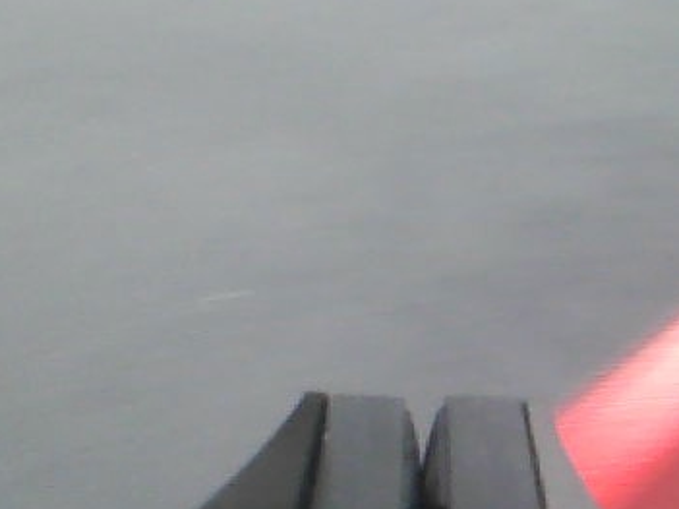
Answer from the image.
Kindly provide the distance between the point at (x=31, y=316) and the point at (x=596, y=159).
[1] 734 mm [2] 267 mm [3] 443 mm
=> 2
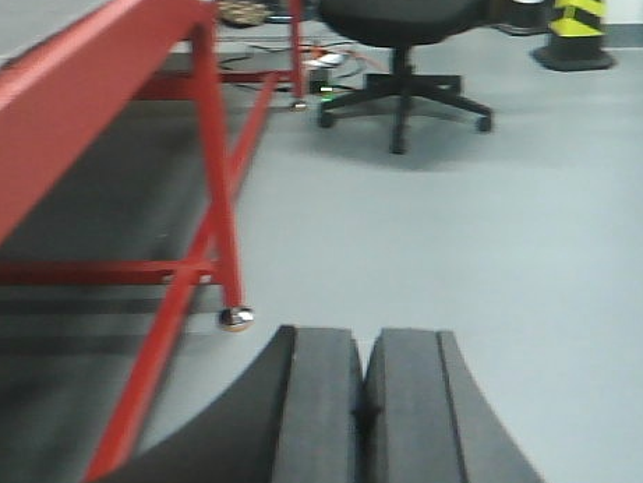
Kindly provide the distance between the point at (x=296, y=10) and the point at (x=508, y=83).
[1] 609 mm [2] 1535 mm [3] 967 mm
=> 3
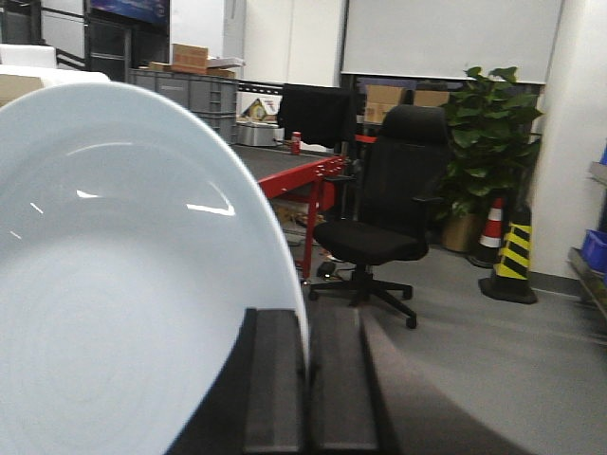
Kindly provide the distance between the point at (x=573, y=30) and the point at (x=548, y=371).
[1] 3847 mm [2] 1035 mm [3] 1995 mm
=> 3
